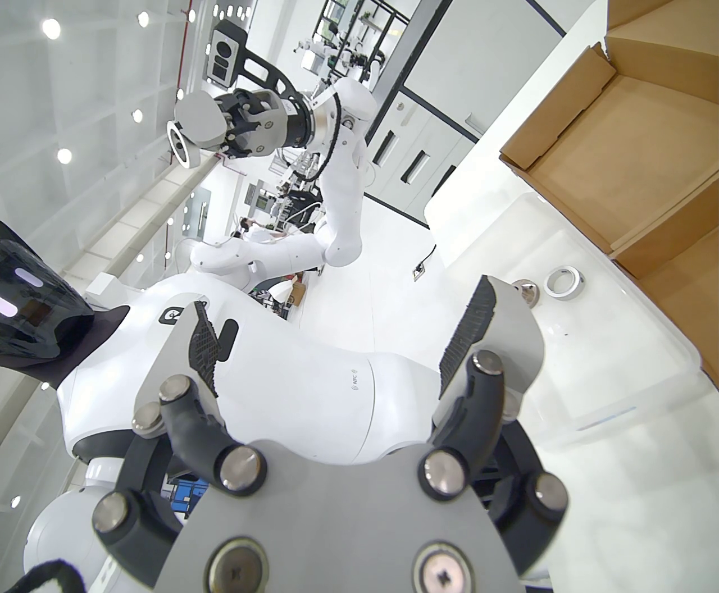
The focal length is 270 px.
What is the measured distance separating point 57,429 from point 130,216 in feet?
11.470

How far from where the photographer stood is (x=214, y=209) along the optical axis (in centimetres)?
534.5

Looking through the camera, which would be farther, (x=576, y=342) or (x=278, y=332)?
(x=278, y=332)

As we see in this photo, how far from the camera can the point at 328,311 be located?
12.850 feet

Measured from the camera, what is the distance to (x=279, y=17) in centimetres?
387.2

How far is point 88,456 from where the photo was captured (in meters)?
0.311

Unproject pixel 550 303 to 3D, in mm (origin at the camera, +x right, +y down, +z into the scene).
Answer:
(310, 25, 385)

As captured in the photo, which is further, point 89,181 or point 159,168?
point 159,168

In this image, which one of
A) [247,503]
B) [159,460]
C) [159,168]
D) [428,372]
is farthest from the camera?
[159,168]

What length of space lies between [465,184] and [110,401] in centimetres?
82.3

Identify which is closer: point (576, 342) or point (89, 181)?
point (576, 342)

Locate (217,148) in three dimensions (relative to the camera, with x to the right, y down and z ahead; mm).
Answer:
(-144, -158, 303)

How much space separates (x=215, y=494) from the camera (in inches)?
2.07

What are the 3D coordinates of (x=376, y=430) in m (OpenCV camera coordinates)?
(0.053, 0.237, 0.438)

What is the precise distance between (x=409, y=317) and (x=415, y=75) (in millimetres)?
1646

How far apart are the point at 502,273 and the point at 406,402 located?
295mm

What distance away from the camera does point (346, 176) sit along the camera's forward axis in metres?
0.441

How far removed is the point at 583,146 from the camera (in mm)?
407

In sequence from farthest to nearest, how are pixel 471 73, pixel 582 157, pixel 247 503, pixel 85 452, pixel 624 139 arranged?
1. pixel 471 73
2. pixel 582 157
3. pixel 624 139
4. pixel 85 452
5. pixel 247 503

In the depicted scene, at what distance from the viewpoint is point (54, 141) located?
3.137 meters

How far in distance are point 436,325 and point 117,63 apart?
531.5cm

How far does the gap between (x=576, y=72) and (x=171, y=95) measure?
6151 mm

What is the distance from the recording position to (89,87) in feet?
10.713
